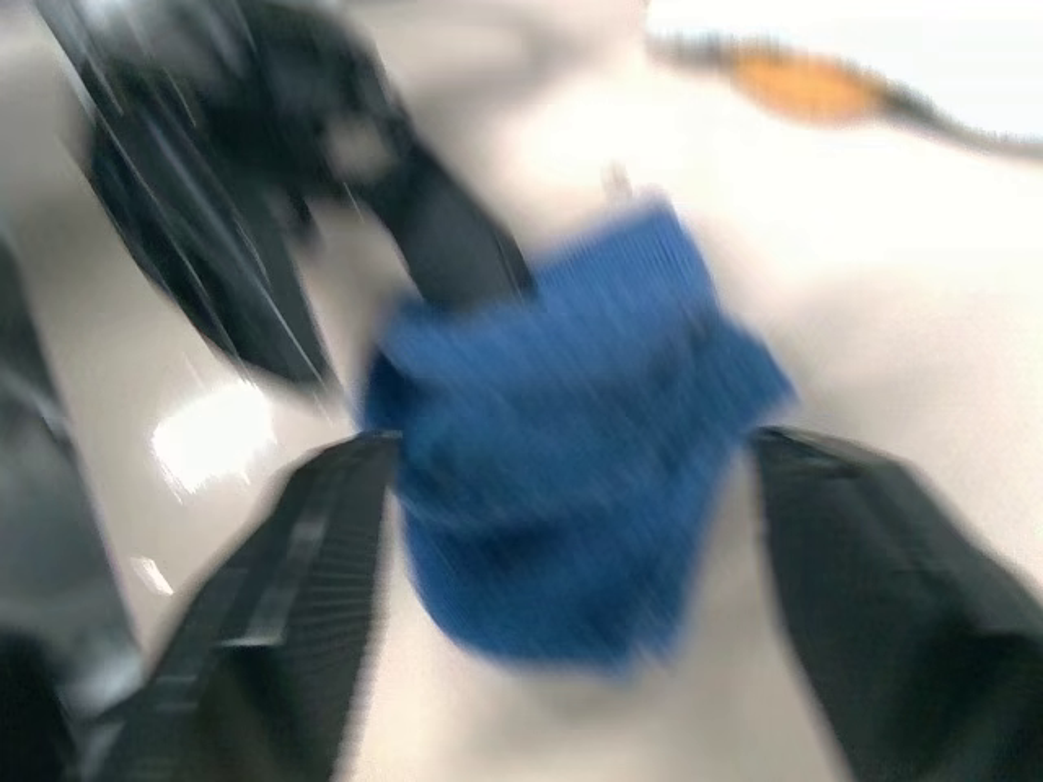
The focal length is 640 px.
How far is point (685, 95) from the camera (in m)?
0.217
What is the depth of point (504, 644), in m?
0.134
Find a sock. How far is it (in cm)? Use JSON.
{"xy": [572, 473], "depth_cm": 14.1}
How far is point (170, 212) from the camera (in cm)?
12.8
